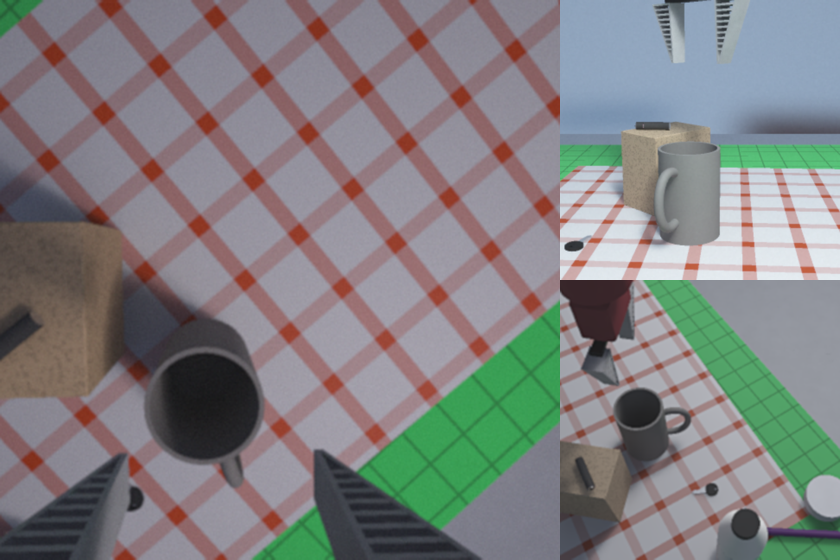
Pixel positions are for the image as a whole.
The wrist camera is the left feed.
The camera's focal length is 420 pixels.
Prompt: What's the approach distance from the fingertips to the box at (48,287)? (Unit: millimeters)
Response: About 89 millimeters along the axis.

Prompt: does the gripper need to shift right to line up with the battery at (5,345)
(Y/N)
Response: N

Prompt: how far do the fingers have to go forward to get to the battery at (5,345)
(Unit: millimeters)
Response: 78 millimeters more.

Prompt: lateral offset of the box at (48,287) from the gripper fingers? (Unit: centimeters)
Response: It's 9.3 centimeters left.

